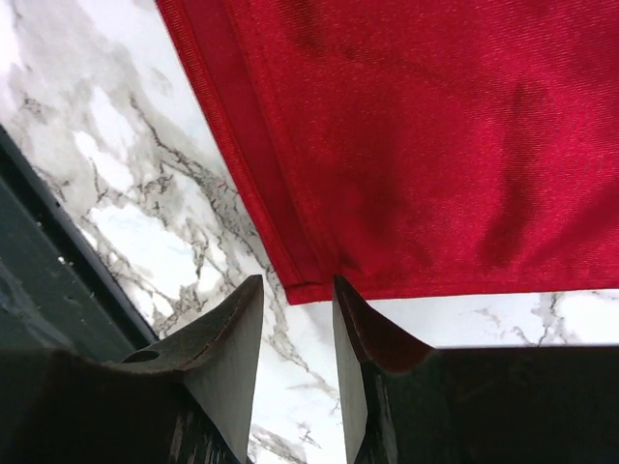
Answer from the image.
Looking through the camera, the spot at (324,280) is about 16.6 cm away.
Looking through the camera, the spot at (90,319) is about 21.9 cm away.
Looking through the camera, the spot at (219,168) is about 14.1 cm away.
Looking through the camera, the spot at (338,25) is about 10.3 cm away.
